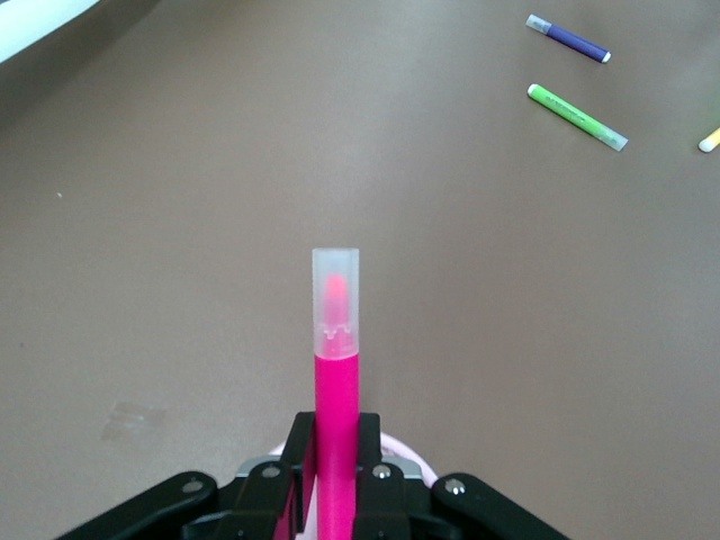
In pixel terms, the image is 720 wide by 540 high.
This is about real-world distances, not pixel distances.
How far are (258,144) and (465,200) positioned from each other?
0.655ft

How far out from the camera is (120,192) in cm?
34.4

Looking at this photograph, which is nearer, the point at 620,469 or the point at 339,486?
the point at 339,486

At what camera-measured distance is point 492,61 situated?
0.574 metres

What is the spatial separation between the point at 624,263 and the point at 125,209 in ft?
1.414

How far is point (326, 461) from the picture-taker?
0.143m

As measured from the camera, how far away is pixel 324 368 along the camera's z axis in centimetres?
13.9

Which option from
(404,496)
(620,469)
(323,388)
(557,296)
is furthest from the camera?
(557,296)

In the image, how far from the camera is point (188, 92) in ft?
1.405

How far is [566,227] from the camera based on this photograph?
1.352 feet

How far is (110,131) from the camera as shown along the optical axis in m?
0.380

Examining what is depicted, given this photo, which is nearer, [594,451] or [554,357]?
[594,451]

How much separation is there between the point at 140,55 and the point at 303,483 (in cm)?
48.1

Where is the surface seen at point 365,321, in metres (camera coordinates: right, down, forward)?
(0.001, 0.034, 0.317)

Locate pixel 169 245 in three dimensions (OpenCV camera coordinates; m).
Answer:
(-0.145, -0.022, 0.324)

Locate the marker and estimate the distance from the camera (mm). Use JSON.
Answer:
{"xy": [336, 384], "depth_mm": 139}

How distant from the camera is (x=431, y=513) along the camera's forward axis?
108 millimetres

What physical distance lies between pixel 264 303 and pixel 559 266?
0.833 ft
